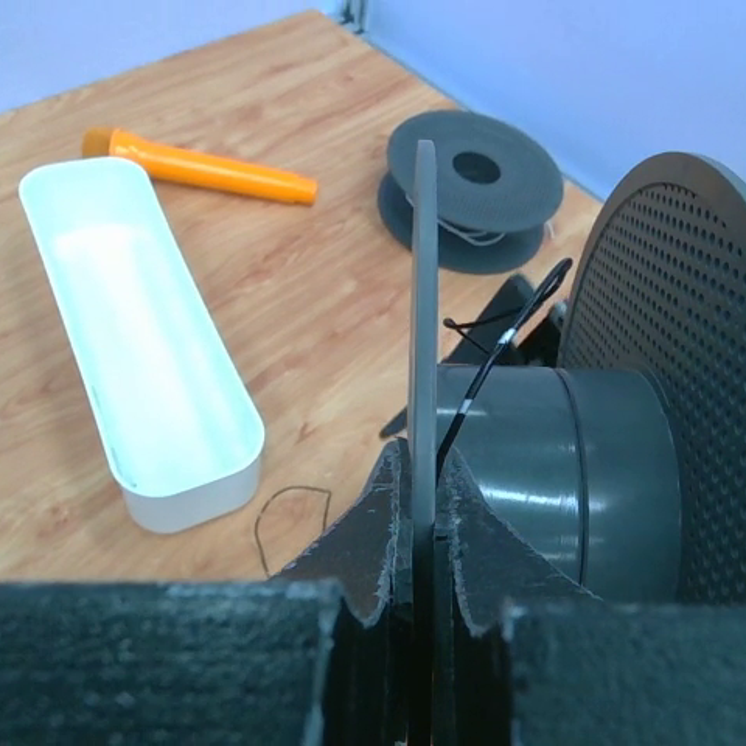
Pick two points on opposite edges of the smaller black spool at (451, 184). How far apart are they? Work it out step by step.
True span ≈ 18.1 cm
Edges: (387, 155), (544, 228)
Span in the image = √((544 - 387)² + (228 - 155)²) = 173 px
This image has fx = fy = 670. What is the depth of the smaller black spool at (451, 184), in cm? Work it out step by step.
Distance = focal length · true span / span in the image = 670 · 18.1 / 173 = 70.1 cm
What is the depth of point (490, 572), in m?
0.082
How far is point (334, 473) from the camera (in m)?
0.559
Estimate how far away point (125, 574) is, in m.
0.477
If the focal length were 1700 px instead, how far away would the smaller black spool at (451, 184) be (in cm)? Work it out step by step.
Distance = focal length · true span / span in the image = 1700 · 18.1 / 173 = 177.9 cm
